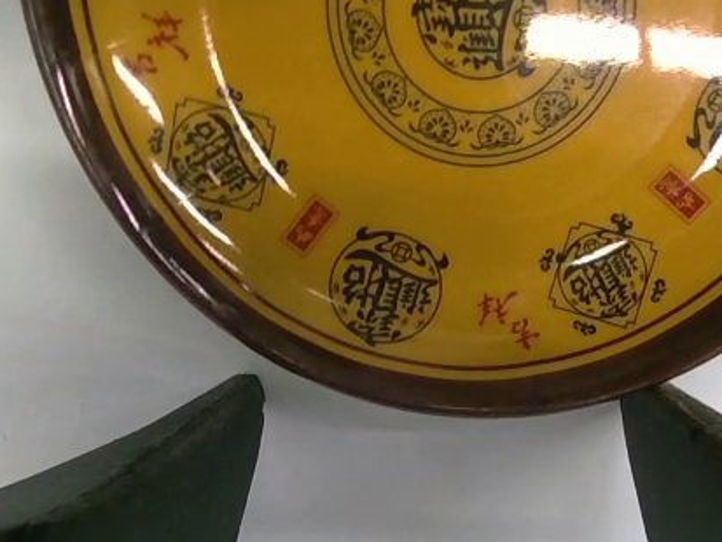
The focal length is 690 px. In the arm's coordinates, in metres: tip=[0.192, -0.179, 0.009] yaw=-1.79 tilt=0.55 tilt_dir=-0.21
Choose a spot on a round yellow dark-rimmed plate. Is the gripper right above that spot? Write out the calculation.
Round yellow dark-rimmed plate: at (479, 147)
Going straight down, the gripper lands at: (447, 370)
Error right in the picture ≈ 0.007 m
Error up in the picture ≈ 0.049 m
Picture right, in the arm's axes = (cos(yaw), sin(yaw)) = (cos(-1.79), sin(-1.79)) = (-0.217, -0.976)
Picture up, in the arm's axes = (-sin(yaw), cos(yaw)) = (0.976, -0.217)
Move = error right * picture right + error up * picture up = 0.007 * (-0.217, -0.976) + 0.049 * (0.976, -0.217) = (0.046, -0.017) m
Target = tip + move = (0.192, -0.179) + (0.046, -0.017) = (0.238, -0.196) m
Length of the move = sqrt(0.046^2 + (-0.017)^2) = 0.049 m
Lined up (within 0.02 m)? 0.049 >= 0.02, so no
